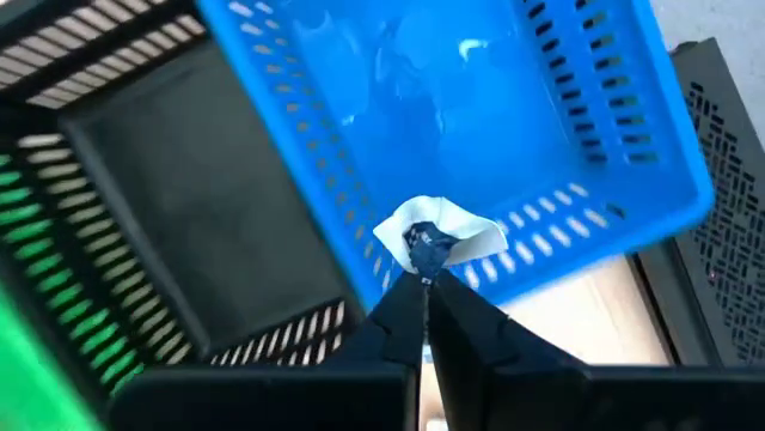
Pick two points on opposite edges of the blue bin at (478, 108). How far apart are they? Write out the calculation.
Real size: about 12.7 cm
Edges: (281, 154), (702, 154)
Size in pixels = 702 - 281 = 421 px
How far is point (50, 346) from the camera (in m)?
0.138
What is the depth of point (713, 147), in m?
0.440
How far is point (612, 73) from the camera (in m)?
0.128
